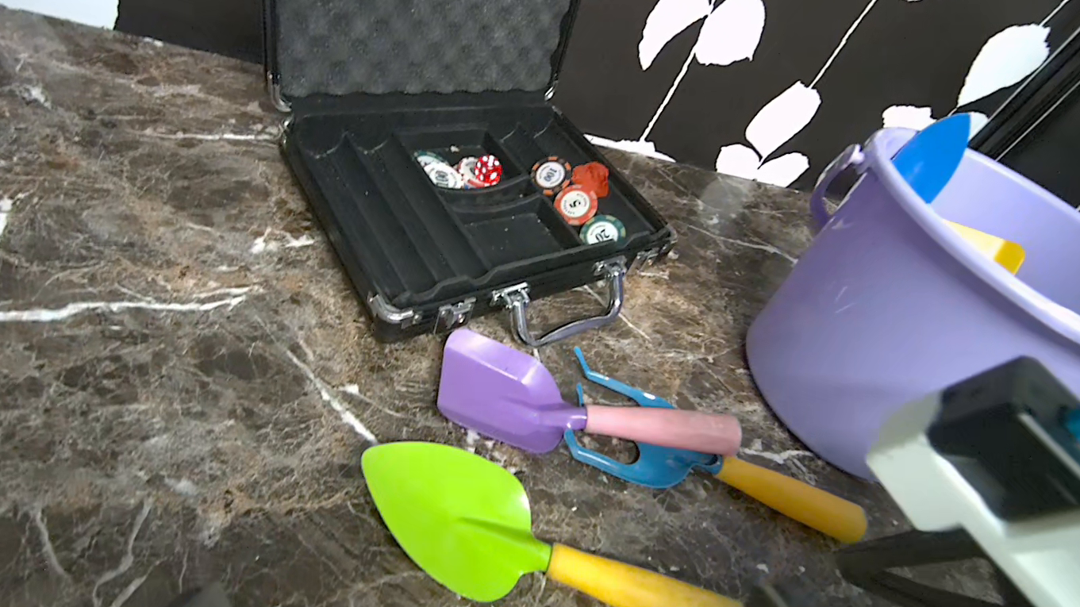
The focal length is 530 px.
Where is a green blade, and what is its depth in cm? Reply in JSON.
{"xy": [453, 504], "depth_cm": 28.7}
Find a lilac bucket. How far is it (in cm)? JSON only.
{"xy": [897, 312], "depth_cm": 32.3}
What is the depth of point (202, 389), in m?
0.296
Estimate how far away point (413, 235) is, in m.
0.397
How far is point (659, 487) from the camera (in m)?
0.338
